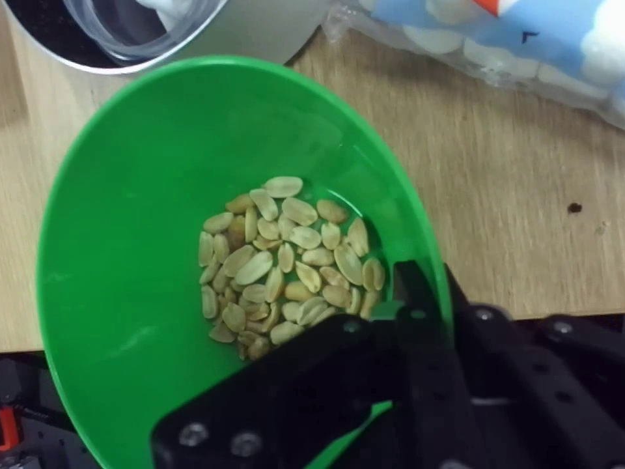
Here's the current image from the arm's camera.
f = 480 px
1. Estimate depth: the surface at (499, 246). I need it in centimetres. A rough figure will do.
About 23cm.
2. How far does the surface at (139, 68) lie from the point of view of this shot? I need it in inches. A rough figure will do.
The surface at (139, 68) sits about 8in away.
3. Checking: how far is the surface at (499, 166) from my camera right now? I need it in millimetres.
Maybe 225mm.
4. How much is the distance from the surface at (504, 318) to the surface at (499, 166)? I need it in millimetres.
~121mm
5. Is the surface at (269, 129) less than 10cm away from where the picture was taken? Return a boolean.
False
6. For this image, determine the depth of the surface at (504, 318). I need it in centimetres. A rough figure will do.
About 12cm from the camera.
